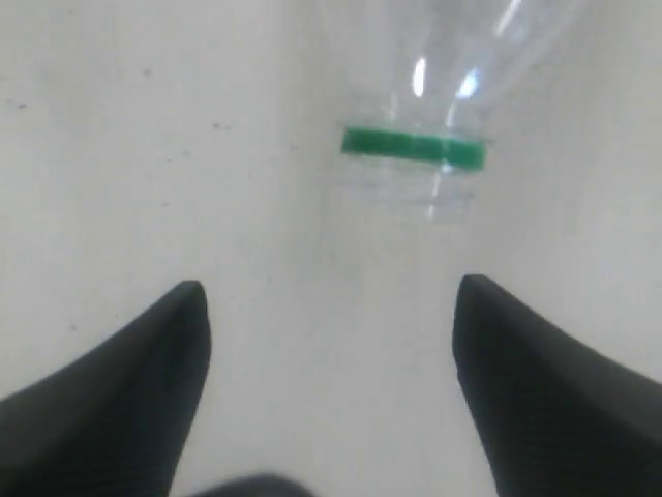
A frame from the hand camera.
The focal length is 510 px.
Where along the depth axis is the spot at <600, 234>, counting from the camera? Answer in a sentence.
The spot at <600, 234> sits about 14.4 cm away.
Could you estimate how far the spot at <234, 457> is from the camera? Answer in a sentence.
It's about 17.1 cm away.
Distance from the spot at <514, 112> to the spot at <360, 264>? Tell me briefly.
About 6.1 cm.
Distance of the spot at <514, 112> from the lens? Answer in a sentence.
I'd say 14.1 cm.
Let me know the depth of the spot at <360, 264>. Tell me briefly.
Looks like 15.4 cm.
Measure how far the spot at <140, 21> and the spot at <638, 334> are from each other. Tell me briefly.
About 16.9 cm.
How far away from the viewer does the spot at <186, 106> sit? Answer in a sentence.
I'd say 15.1 cm.
